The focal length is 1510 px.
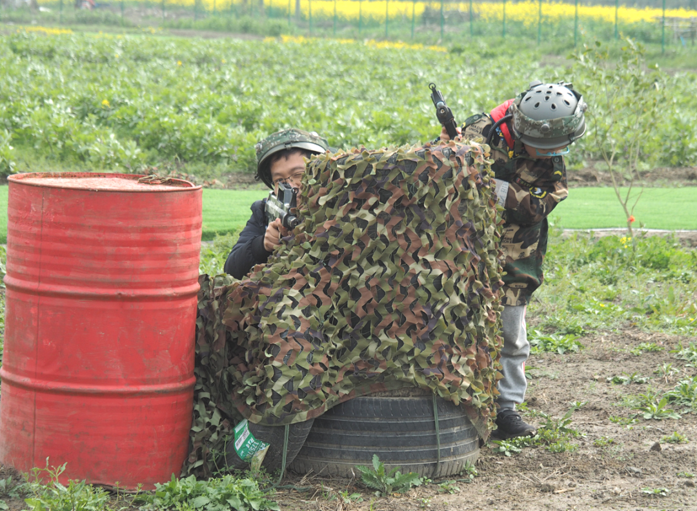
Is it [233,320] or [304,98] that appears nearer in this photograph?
[233,320]

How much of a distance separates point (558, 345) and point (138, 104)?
832 inches

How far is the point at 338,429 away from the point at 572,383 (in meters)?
3.79

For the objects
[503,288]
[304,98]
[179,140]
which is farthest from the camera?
[304,98]

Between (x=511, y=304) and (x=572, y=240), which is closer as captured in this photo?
(x=511, y=304)

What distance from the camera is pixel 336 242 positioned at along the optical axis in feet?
20.5

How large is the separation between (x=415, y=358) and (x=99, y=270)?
4.53ft

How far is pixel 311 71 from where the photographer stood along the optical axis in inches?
2157

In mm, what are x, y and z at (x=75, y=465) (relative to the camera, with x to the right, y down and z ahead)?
(-1089, 837, 6008)

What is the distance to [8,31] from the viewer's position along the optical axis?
236ft

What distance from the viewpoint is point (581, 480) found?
6766 mm

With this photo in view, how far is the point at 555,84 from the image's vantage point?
8172mm

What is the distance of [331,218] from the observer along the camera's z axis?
20.7ft

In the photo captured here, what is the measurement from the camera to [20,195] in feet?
19.5

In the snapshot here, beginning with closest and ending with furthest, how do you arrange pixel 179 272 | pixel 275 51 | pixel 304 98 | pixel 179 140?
pixel 179 272
pixel 179 140
pixel 304 98
pixel 275 51

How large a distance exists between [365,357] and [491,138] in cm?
229

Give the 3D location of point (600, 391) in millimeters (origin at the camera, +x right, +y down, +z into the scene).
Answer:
(1577, 854, 9430)

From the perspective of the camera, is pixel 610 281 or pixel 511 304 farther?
pixel 610 281

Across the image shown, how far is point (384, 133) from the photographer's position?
3050 centimetres

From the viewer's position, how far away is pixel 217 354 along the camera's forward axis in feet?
22.4

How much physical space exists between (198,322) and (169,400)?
743mm

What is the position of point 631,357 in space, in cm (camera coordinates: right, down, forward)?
(202, 73, 1076)

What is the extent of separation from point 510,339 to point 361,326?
2.14 metres
